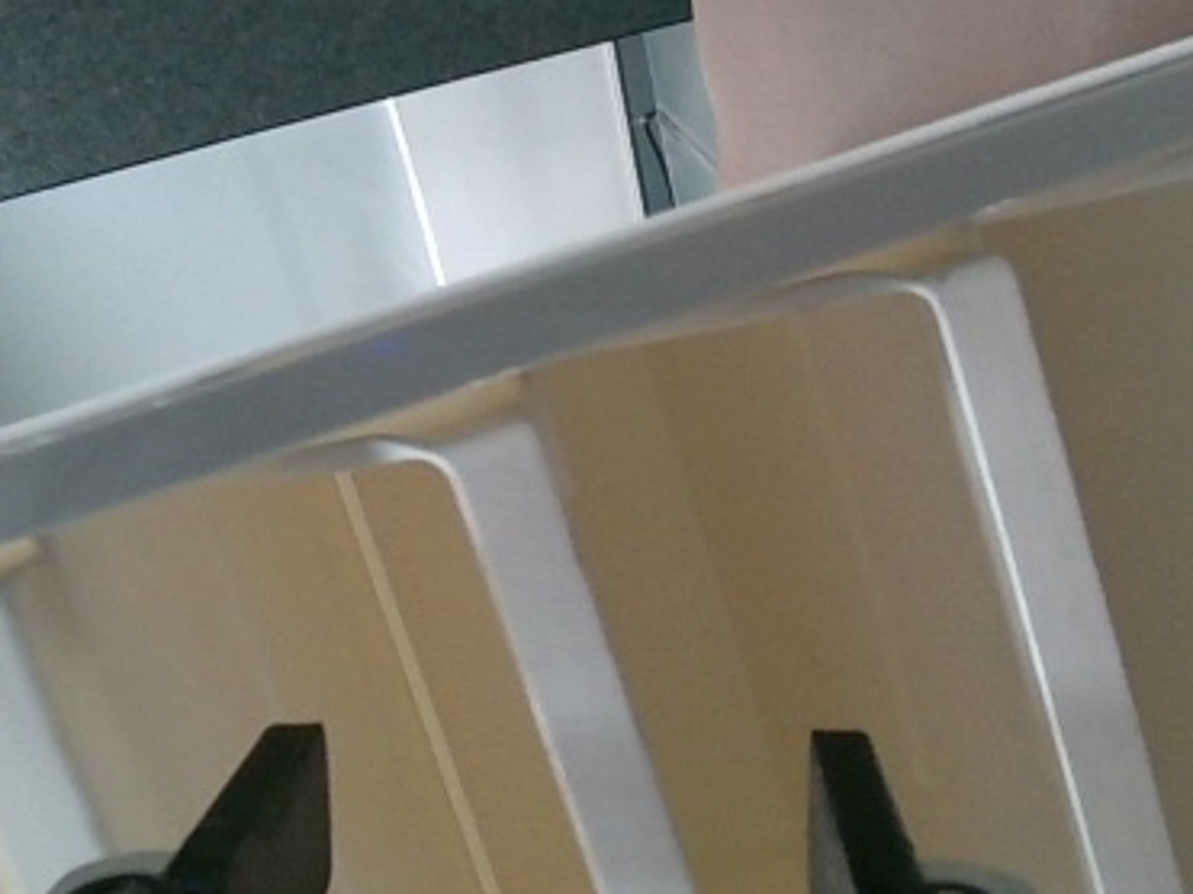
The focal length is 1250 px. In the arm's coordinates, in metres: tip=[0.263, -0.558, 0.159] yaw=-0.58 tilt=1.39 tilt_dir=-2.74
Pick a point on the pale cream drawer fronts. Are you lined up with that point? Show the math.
Pale cream drawer fronts: at (892, 635)
Where the gripper would land if lowered vertically: (630, 804)
Gap right in the picture ≈ -0.024 m (measured in the arm's xy plane; from this camera angle, the point appears right of the landing spot)
Gap up in the picture ≈ -0.055 m (measured in the arm's xy plane; from this camera angle, the point appears above the landing spot)
Picture right, in the arm's axes = (cos(yaw), sin(yaw)) = (cos(-0.58), sin(-0.58)) = (0.836, -0.548)
Picture up, in the arm's axes = (-sin(yaw), cos(yaw)) = (0.548, 0.836)
Move = gap right * picture right + gap up * picture up = -0.024 * (0.836, -0.548) + (-0.055) * (0.548, 0.836) = (-0.050, -0.033) m
New position = tip + move = (0.263, -0.558) + (-0.050, -0.033) = (0.213, -0.591) m
Distance to move = sqrt((-0.050)^2 + (-0.033)^2) = 0.060 m
Lined up (within 0.02 m)? 0.060 >= 0.02, so no
